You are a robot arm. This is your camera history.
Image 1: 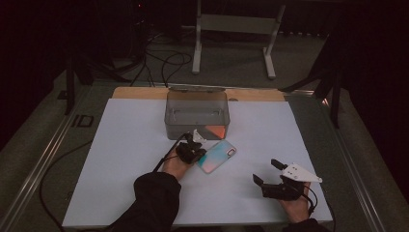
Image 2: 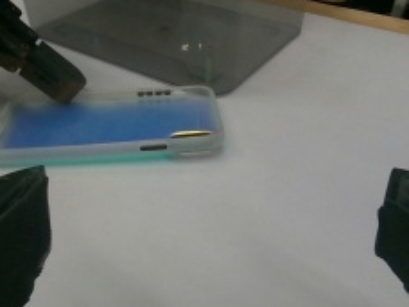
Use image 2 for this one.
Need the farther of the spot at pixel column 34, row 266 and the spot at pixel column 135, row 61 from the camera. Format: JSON {"result": "spot at pixel column 135, row 61"}
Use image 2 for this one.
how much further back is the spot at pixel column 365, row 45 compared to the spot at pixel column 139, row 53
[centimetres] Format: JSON {"result_cm": 6.5}
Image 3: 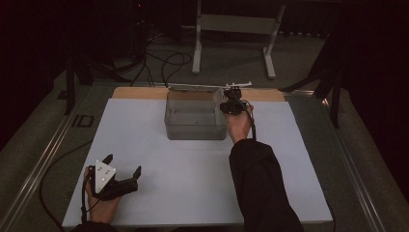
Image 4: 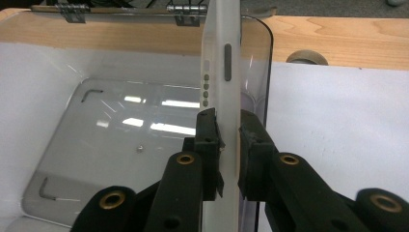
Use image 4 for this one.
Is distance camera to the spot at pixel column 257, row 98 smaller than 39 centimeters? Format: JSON {"result": true}
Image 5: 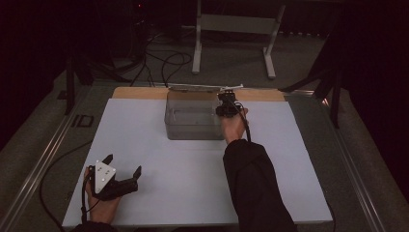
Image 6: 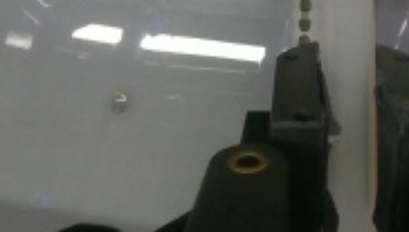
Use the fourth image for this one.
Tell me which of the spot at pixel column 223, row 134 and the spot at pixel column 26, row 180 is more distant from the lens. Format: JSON {"result": "spot at pixel column 26, row 180"}
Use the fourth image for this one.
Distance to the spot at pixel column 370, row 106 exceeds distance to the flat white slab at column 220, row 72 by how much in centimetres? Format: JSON {"result_cm": 11.8}
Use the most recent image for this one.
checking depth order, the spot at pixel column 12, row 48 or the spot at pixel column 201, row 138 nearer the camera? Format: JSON {"result": "spot at pixel column 201, row 138"}
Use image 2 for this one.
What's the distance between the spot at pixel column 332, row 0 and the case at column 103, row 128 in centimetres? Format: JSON {"result_cm": 36.1}
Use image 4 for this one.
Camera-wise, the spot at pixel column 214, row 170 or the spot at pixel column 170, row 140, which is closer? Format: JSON {"result": "spot at pixel column 214, row 170"}
